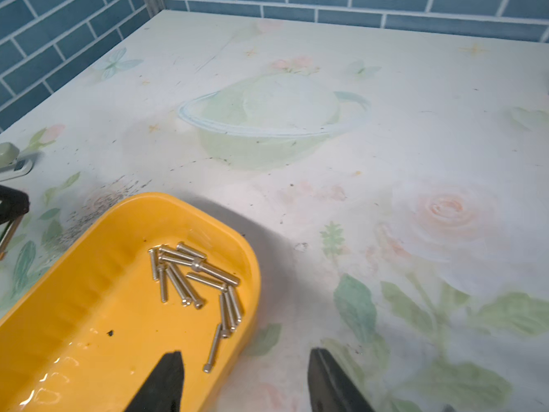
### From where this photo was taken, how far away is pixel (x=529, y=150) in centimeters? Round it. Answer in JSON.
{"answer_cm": 33}

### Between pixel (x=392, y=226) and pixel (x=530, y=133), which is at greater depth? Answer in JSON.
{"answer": "pixel (x=530, y=133)"}

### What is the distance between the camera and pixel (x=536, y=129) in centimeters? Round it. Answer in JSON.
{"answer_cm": 34}

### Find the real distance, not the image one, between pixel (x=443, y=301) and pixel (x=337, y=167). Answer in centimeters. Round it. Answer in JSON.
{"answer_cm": 16}

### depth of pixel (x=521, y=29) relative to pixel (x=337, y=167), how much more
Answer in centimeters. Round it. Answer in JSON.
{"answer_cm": 11}

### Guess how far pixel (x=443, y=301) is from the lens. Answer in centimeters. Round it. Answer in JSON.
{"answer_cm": 25}

